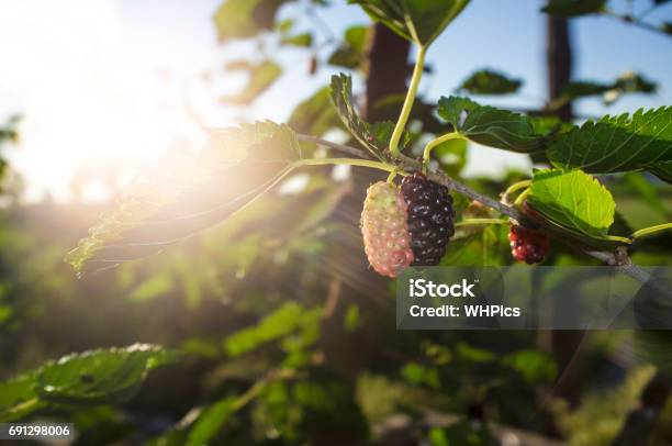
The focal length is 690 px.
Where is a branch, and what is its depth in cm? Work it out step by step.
Position in the image: (485, 200)
Edge pixels: (301, 134), (647, 276)
Apparent span = √((647 − 301)² + (276 − 134)²) = 374 px
Physical span ≈ 9.7 cm
Depth = focal length × physical span ÷ apparent span = 690 × 9.7 ÷ 374 = 17.9 cm
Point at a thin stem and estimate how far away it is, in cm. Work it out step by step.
Position in the image: (407, 102)
Edge pixels: (392, 155), (424, 47)
Apparent span = √((424 − 392)² + (155 − 47)²) = 113 px
Physical span ≈ 2.8 cm
Depth = focal length × physical span ÷ apparent span = 690 × 2.8 ÷ 113 = 17.1 cm
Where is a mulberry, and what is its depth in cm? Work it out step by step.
Position in the image: (385, 230)
Edge pixels: (380, 181), (391, 276)
Apparent span = √((391 − 380)² + (276 − 181)²) = 96 px
Physical span ≈ 2.4 cm
Depth = focal length × physical span ÷ apparent span = 690 × 2.4 ÷ 96 = 17.2 cm
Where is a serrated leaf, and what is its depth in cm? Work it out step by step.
Position in the image: (189, 196)
Edge pixels: (70, 264), (294, 134)
Apparent span = √((294 − 70)² + (264 − 134)²) = 259 px
Physical span ≈ 6.3 cm
Depth = focal length × physical span ÷ apparent span = 690 × 6.3 ÷ 259 = 16.8 cm
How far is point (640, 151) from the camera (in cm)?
17.2
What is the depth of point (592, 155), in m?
0.176
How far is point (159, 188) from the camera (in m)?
0.163
